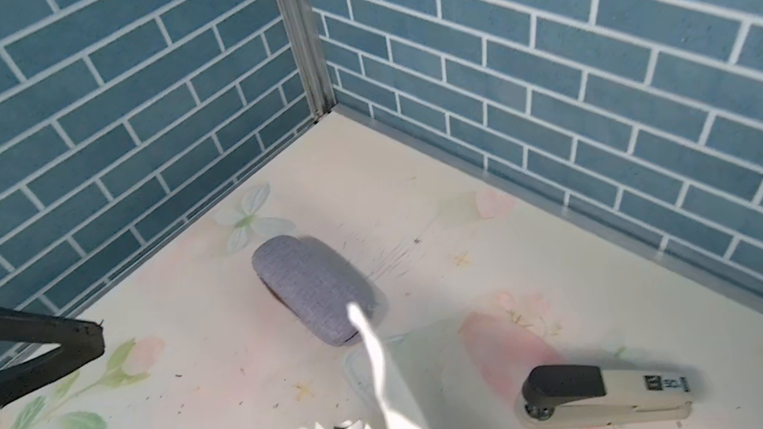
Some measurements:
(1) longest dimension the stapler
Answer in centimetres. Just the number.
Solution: 15.1
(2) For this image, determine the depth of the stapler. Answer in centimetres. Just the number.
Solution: 43.1
